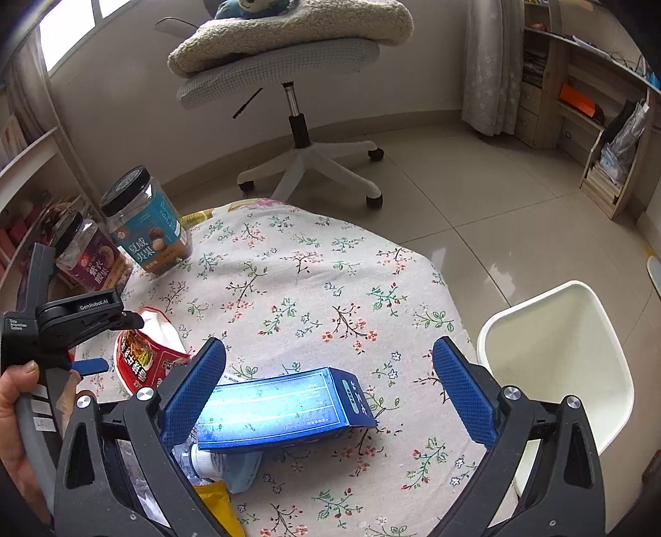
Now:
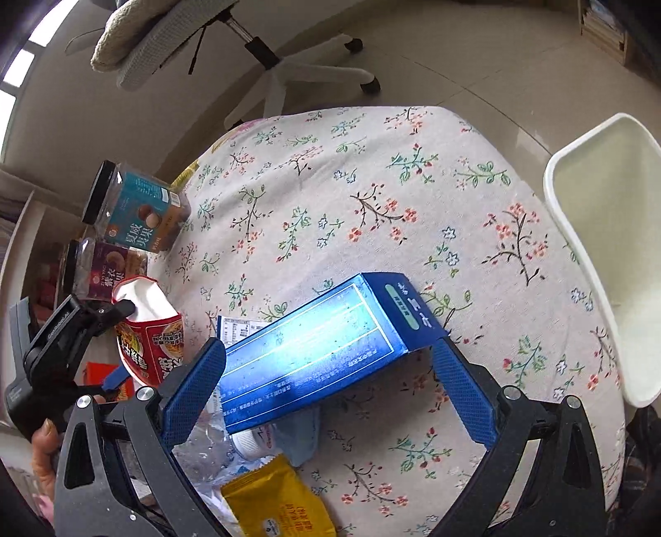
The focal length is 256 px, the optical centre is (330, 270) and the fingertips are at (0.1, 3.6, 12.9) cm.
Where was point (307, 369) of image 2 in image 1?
[276, 419]
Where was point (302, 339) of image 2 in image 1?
[274, 398]
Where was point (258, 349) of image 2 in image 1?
[238, 396]
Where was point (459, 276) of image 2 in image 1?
[394, 387]
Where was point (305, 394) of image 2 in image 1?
[270, 435]
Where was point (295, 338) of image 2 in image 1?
[269, 396]
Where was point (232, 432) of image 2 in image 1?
[199, 450]
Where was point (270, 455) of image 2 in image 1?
[213, 478]
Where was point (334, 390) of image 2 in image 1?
[293, 438]
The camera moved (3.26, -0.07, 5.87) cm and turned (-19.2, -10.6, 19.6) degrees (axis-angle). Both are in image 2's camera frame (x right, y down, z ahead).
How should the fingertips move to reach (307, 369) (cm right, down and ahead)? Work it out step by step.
Match in image 1: (276, 419)
Lens distortion: large, but it mostly cancels out here
With the camera's turn undone = (276, 419) rotated by (19.2, 10.6, -19.6) degrees = (360, 321)
Disparity in x = 360 - 307 = 53 px
Pixels from centre = 360 - 330 = 30 px
Depth = (focal length * move right - pixels from centre * move ahead) / disparity = (256 * 3.26 - 30 * 5.87) / 53 = (834.56 - 176.1) / 53 = 658.46 / 53 = 12.4 cm
Right of the camera ~ -1.2 cm
Down from the camera ~ 5.1 cm
Offset = (right, down, depth) - fingertips = (-1.2, 5.1, 12.4) - (0.1, 3.6, 12.9) = (-1.3, 1.5, -0.5) cm
Between the fingers? maybe
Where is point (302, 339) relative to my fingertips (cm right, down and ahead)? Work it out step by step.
Match in image 1: (274, 398)
Lens distortion: large, but it mostly cancels out here
With the camera's turn undone = (274, 398) rotated by (19.2, 10.6, -19.6) degrees = (352, 306)
Disparity in x = 352 - 302 = 50 px
Pixels from centre = 352 - 330 = 22 px
Depth = (focal length * move right - pixels from centre * move ahead) / disparity = (256 * 3.26 - 22 * 5.87) / 50 = (834.56 - 129.14) / 50 = 705.42 / 50 = 14.1 cm
Right of the camera ~ -1.6 cm
Down from the camera ~ 4.0 cm
Offset = (right, down, depth) - fingertips = (-1.6, 4.0, 14.1) - (0.1, 3.6, 12.9) = (-1.7, 0.4, 1.2) cm
Between the fingers? maybe
